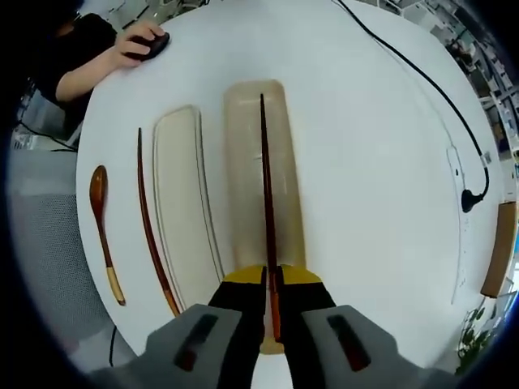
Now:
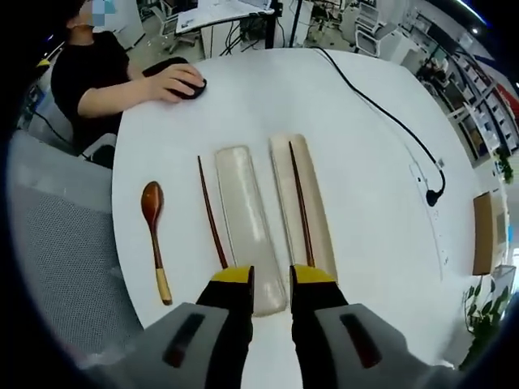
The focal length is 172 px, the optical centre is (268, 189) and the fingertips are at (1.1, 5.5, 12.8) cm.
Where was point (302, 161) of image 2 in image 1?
[275, 121]
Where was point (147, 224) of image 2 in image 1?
[95, 218]
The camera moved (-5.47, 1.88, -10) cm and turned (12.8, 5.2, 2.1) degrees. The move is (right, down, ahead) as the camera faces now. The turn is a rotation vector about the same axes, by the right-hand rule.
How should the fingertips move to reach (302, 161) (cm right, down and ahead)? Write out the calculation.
Same point in image 1: (275, 121)
Lens distortion: small
Without the rotation = (275, 121) rotated by (-12.8, -5.2, -2.1) degrees = (258, 163)
Disparity in x = 258 - 302 = -44 px
Pixels from centre = 258 - 268 = -10 px
Depth = (focal length × move right - pixels from centre × move ahead) / disparity = (172 × (-5.47) - (-10) × (-10)) / (-44) = (-940.84 - 100) / (-44) = -1040.84 / (-44) = 23.7 cm
Right of the camera ≈ 4.9 cm
Down from the camera ≈ -4.0 cm
From the fingertips = (right, down, depth) - fingertips = (4.9, -4.0, 23.7) - (1.1, 5.5, 12.8) = (3.8, -9.5, 10.9) cm
Would the fingertips close on that exact spot? no
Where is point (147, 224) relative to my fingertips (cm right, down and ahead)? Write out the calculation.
Same point in image 1: (95, 218)
Lens distortion: too large to triangulate
Depth by eye ≈ 19.9 cm
Right of the camera ≈ -17.3 cm
Down from the camera ≈ 5.1 cm
From the fingertips = (right, down, depth) - fingertips = (-17.3, 5.1, 19.9) - (1.1, 5.5, 12.8) = (-18.4, -0.4, 7.1) cm
Would the fingertips close on that exact spot? no
